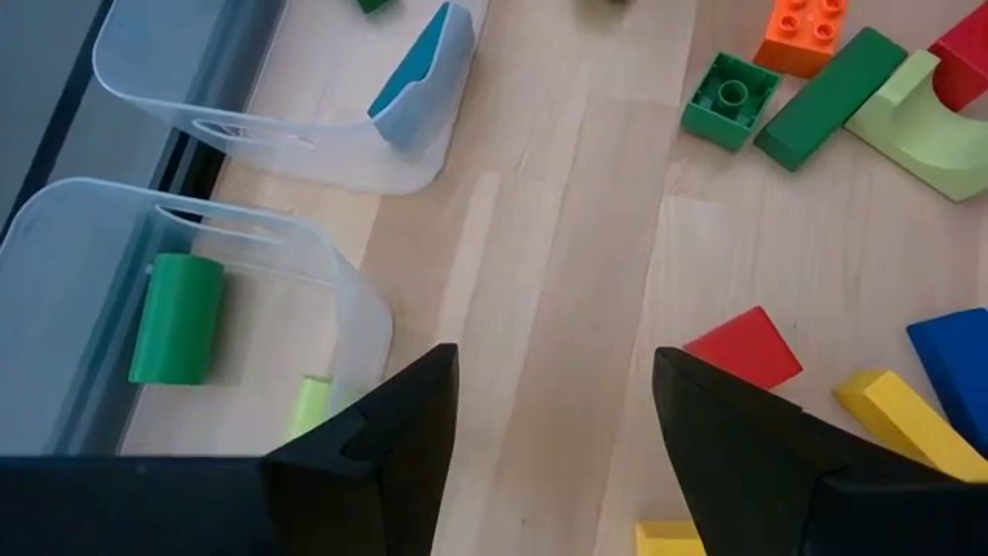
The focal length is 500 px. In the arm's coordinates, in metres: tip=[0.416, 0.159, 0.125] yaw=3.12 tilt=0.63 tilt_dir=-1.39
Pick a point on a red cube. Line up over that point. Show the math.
Red cube: at (746, 348)
Spot straight below the gripper: (561, 396)
Offset right in the picture ≈ 0.075 m
Offset up in the picture ≈ 0.017 m
Picture right, in the arm's axes = (cos(yaw), sin(yaw)) = (cos(3.12), sin(3.12)) = (-1.000, 0.022)
Picture up, in the arm's axes = (-sin(yaw), cos(yaw)) = (-0.022, -1.000)
Move = offset right * picture right + offset up * picture up = 0.075 * (-1.000, 0.022) + 0.017 * (-0.022, -1.000) = (-0.075, -0.015) m
Goal = tip + move = (0.416, 0.159) + (-0.075, -0.015) = (0.341, 0.144) m
Length of the move = sqrt((-0.075)^2 + (-0.015)^2) = 0.076 m
Lined up before the move (within 0.02 m)? 0.076 >= 0.02, so no
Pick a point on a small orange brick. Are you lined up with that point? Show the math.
Small orange brick: at (797, 48)
Spot straight below the gripper: (561, 396)
Offset right in the picture ≈ 0.118 m
Offset up in the picture ≈ 0.159 m
Picture right, in the arm's axes = (cos(yaw), sin(yaw)) = (cos(3.12), sin(3.12)) = (-1.000, 0.022)
Picture up, in the arm's axes = (-sin(yaw), cos(yaw)) = (-0.022, -1.000)
Move = offset right * picture right + offset up * picture up = 0.118 * (-1.000, 0.022) + 0.159 * (-0.022, -1.000) = (-0.121, -0.156) m
Goal = tip + move = (0.416, 0.159) + (-0.121, -0.156) = (0.295, 0.003) m
Length of the move = sqrt((-0.121)^2 + (-0.156)^2) = 0.197 m
Lined up (within 0.02 m)? 0.197 >= 0.02, so no
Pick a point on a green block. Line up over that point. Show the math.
Green block: at (831, 98)
Spot straight below the gripper: (561, 396)
Offset right in the picture ≈ 0.130 m
Offset up in the picture ≈ 0.134 m
Picture right, in the arm's axes = (cos(yaw), sin(yaw)) = (cos(3.12), sin(3.12)) = (-1.000, 0.022)
Picture up, in the arm's axes = (-sin(yaw), cos(yaw)) = (-0.022, -1.000)
Move = offset right * picture right + offset up * picture up = 0.130 * (-1.000, 0.022) + 0.134 * (-0.022, -1.000) = (-0.133, -0.131) m
Goal = tip + move = (0.416, 0.159) + (-0.133, -0.131) = (0.283, 0.028) m
Length of the move = sqrt((-0.133)^2 + (-0.131)^2) = 0.187 m
Lined up before the move (within 0.02 m)? 0.187 >= 0.02, so no
